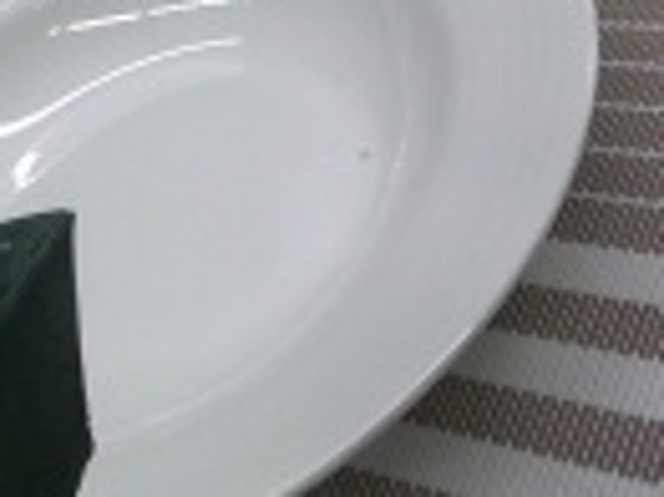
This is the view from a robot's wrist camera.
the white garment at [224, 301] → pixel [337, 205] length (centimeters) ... Not in view
pixel [261, 114] minus pixel [514, 215] depth (centimeters) ... 9
plate pixel ... [139, 174]
